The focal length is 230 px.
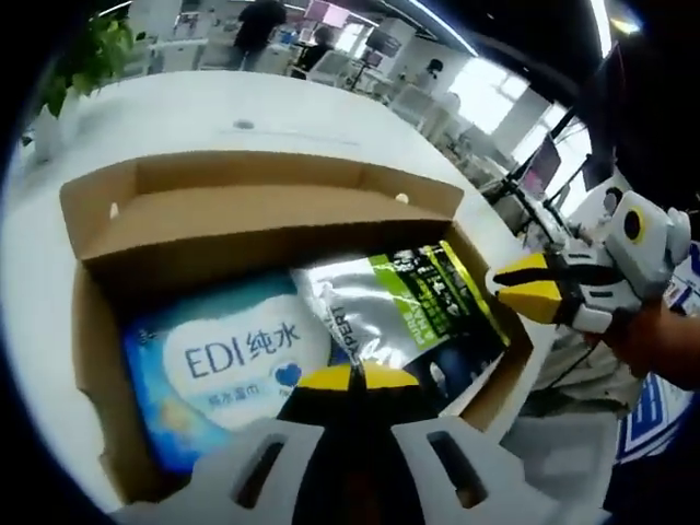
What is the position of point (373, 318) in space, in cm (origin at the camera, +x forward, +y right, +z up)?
(13.9, 0.9, -3.6)

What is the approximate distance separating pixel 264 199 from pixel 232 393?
0.555 feet

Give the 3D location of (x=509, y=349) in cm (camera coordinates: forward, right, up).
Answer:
(17.2, 14.1, -8.3)

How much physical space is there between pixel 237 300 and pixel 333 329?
0.062 m

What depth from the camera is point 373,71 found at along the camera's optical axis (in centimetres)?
280.0

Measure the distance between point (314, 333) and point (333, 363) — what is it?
2.3cm

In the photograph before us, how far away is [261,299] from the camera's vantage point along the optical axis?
5.29 inches

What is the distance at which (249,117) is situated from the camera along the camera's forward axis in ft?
1.162

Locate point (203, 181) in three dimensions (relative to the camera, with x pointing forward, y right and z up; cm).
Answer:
(19.3, -16.3, 8.4)

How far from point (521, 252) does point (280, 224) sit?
26.64 inches

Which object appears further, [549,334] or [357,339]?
[549,334]

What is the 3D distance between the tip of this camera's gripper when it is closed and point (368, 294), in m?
0.038

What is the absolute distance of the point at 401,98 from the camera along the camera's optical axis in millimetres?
2091

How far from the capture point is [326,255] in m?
0.159

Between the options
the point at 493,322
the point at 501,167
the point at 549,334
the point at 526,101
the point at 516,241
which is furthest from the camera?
the point at 526,101

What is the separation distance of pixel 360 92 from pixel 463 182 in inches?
143.39

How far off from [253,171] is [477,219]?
500 millimetres

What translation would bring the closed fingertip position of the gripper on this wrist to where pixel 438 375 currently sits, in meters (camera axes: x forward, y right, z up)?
(0.002, 0.053, -0.022)

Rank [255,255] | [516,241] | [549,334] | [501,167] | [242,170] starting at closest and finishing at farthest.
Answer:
[255,255]
[242,170]
[549,334]
[516,241]
[501,167]

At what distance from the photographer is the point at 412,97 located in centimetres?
210.3

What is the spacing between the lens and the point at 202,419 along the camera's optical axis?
0.085 meters

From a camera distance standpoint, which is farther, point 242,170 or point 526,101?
point 526,101

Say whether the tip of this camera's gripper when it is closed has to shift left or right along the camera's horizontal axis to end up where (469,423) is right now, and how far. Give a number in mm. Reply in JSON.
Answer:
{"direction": "right", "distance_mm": 76}

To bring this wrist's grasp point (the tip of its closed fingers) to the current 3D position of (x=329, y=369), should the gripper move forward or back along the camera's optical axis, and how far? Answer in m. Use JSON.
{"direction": "back", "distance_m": 0.026}

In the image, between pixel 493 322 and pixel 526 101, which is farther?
pixel 526 101

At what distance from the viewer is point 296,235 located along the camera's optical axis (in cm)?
12.9

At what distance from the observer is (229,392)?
0.329ft
